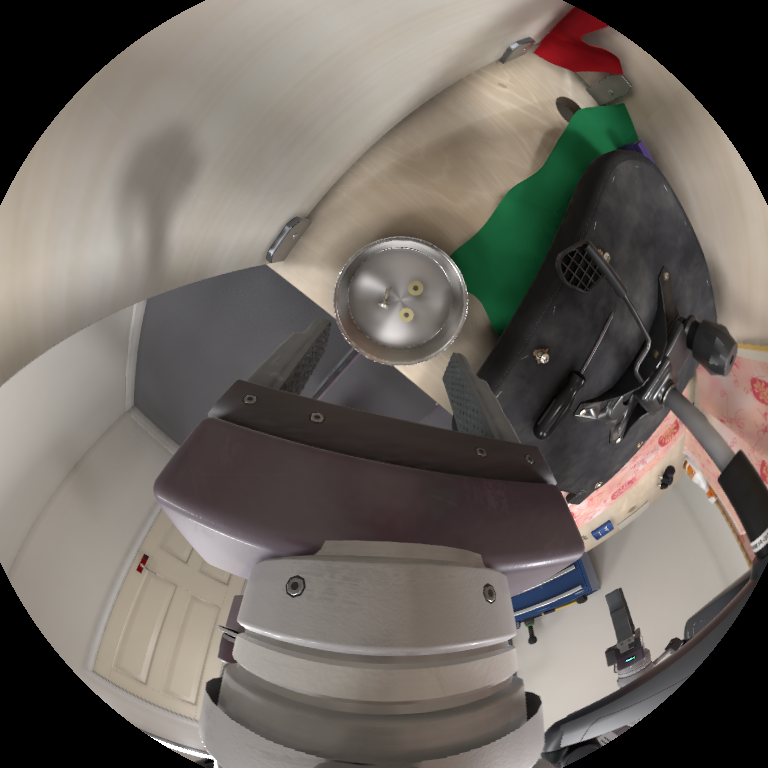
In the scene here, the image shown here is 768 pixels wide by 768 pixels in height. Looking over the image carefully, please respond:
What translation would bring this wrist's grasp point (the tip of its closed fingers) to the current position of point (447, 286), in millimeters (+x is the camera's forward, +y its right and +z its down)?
(100, 72, -92)

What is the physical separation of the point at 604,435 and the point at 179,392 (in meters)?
2.008

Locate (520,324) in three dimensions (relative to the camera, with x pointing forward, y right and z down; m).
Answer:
(0.252, 0.152, -0.066)

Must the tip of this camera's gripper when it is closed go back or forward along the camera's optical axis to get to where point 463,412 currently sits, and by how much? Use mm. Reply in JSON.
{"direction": "back", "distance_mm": 44}

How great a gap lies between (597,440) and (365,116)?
53.4 cm

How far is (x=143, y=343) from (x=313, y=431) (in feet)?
6.321

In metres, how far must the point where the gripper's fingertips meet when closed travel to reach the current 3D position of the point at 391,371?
0.744

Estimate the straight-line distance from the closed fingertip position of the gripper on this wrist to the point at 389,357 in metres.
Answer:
0.128

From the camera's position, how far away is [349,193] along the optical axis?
0.787ft

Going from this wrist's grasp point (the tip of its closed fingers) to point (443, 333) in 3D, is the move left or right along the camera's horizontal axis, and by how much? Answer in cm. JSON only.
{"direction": "right", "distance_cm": 6.9}

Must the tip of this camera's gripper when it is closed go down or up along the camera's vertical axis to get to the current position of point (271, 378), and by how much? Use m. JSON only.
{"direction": "down", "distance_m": 0.022}

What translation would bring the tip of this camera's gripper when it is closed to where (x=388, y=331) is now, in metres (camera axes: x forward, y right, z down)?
(0.132, 0.002, -0.041)

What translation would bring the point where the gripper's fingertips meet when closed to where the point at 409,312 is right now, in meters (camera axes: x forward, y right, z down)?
(0.115, 0.027, -0.062)

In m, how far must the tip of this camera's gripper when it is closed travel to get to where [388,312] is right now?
0.135

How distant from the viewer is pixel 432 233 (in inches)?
10.34

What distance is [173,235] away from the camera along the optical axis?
0.296ft

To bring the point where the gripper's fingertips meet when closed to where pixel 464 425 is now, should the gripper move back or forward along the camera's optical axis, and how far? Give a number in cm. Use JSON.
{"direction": "back", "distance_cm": 4.9}

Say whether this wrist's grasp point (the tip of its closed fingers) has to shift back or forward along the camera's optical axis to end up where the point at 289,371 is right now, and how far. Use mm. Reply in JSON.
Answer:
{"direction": "back", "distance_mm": 79}

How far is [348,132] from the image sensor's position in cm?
14.5

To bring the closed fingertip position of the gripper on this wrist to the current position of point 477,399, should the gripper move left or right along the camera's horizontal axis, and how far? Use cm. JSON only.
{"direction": "right", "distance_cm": 4.5}
